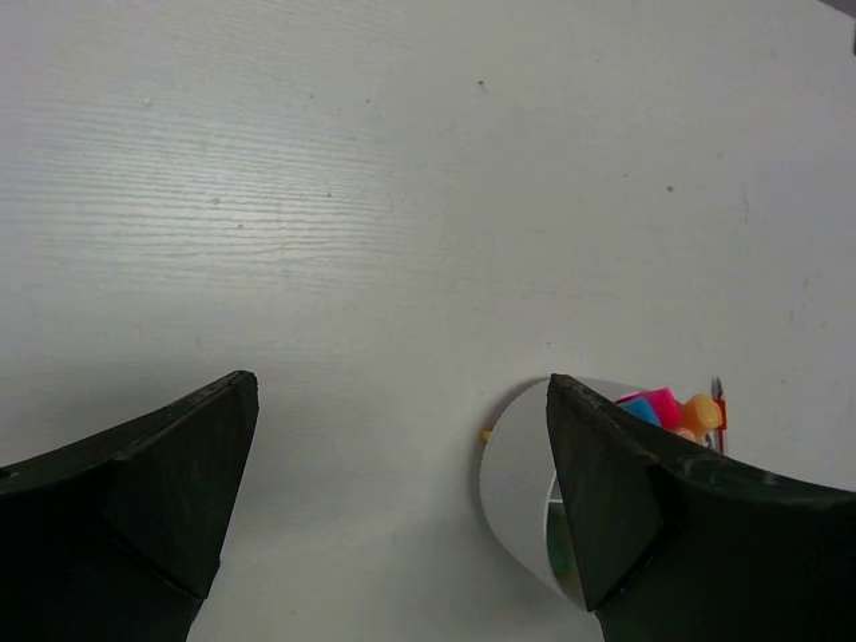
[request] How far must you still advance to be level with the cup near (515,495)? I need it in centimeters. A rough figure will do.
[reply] 5 cm.
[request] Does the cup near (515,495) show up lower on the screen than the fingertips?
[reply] Yes.
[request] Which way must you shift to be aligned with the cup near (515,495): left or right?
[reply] Right.
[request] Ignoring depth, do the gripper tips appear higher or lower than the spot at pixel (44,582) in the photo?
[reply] Higher.
